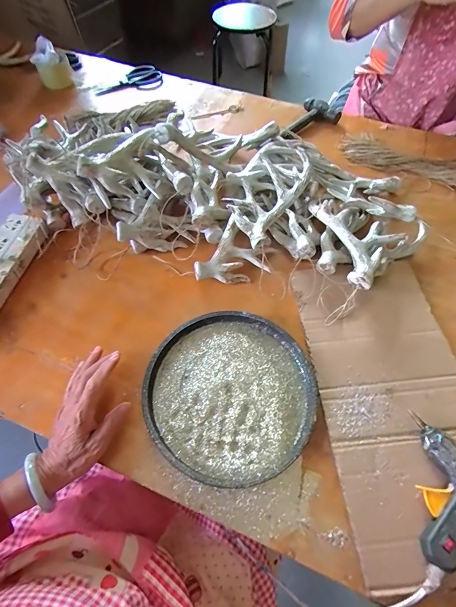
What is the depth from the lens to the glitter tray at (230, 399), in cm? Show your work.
Edges: (230, 311), (230, 489)
Physical size parallel to the image plane ≈ 24.9 cm
Size in pixels = 489 - 311 = 178 px
Focal length ≈ 310 px
Depth = focal length · physical size / size in pixels = 310 · 24.9 / 178 = 43.4 cm
